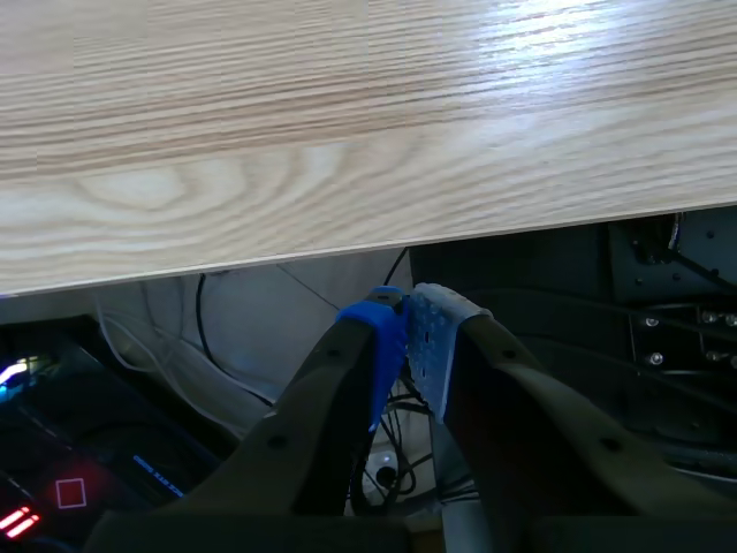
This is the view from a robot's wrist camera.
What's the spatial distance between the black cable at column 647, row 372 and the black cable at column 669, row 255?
around 9.5cm

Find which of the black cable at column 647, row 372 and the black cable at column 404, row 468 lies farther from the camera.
the black cable at column 404, row 468

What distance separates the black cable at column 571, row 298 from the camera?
around 37.2cm

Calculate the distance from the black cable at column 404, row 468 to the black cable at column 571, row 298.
around 59.8cm

